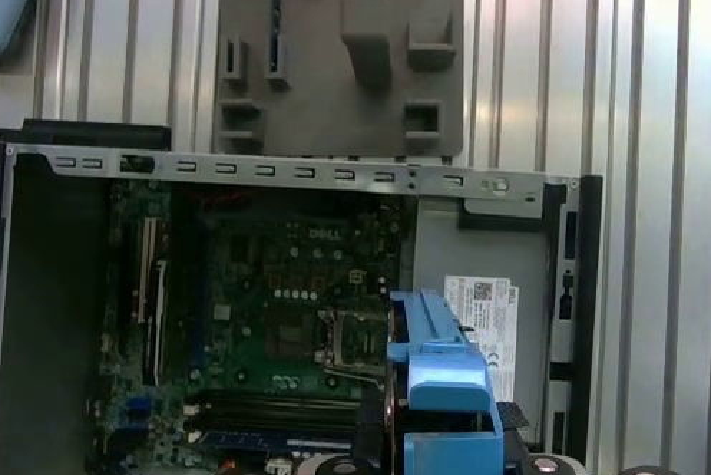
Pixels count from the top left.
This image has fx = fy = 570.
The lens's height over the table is 19 in.
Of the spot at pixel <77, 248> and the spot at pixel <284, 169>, the spot at pixel <77, 248> is lower.
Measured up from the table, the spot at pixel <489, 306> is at 6 in.
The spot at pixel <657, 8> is 0 in above the table.
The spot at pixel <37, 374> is 5 in above the table.
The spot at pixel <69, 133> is 6 in above the table.
